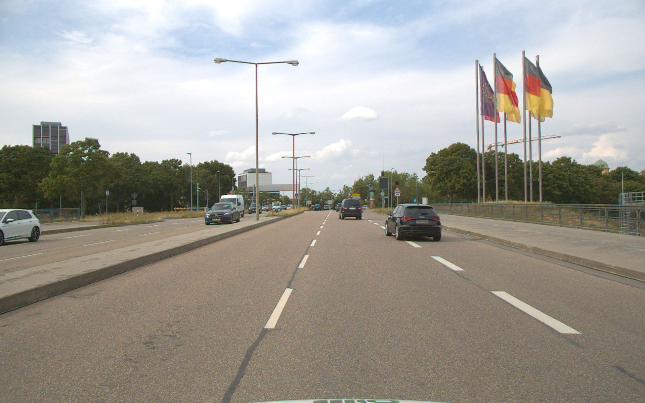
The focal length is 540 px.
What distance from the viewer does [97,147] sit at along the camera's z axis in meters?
72.8

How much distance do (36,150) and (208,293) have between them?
78776 millimetres

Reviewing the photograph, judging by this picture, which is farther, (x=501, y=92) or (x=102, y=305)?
(x=501, y=92)

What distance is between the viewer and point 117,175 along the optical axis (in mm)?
74061

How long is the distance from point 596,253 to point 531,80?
61.1 metres

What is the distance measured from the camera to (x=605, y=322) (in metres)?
6.81

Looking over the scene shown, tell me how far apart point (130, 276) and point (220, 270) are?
185 cm

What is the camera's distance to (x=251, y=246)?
58.3 ft

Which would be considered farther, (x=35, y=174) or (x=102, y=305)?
(x=35, y=174)

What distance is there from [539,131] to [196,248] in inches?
2545

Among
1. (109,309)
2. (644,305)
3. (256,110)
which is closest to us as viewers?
(109,309)

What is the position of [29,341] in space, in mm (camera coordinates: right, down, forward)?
(-3158, 1444, 5747)

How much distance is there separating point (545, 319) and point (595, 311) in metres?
1.15

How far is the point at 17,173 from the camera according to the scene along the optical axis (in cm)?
7357

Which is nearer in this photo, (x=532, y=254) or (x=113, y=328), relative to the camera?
(x=113, y=328)

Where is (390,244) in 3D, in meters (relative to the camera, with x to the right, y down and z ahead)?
(2.22, 1.57, 19.17)

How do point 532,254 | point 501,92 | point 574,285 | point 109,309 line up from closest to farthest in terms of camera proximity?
point 109,309, point 574,285, point 532,254, point 501,92

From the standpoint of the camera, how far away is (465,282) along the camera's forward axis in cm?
1016

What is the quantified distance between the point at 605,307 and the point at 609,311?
0.33 meters

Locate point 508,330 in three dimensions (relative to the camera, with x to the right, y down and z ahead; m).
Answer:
(2.04, 1.43, 6.13)

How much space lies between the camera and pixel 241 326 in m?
6.36

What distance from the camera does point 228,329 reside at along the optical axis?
6.35m

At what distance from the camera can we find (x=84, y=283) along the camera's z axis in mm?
9298
